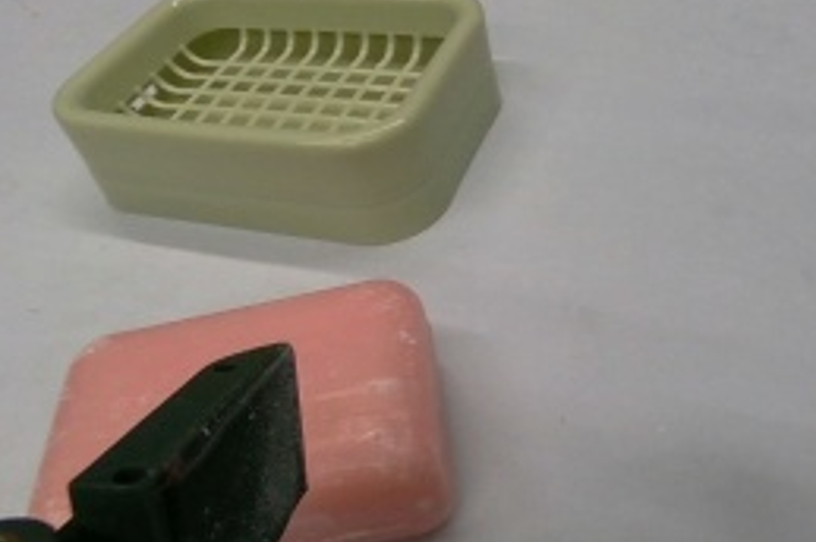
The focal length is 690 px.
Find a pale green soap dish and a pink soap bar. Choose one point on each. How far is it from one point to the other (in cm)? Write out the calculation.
Pale green soap dish: at (285, 108), depth ≈ 22.1 cm
Pink soap bar: at (354, 329), depth ≈ 13.8 cm
Gap in the image plane ≈ 8.5 cm
Depth gap = 22.1 - 13.8 = 8.3 cm
Straight-line distance = sqrt(gap in the image plane^2 + depth gap^2) = sqrt(8.5^2 + 8.3^2) = 11.9 cm
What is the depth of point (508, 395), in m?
0.16
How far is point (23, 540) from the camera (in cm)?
6.1
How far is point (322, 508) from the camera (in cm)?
12.2
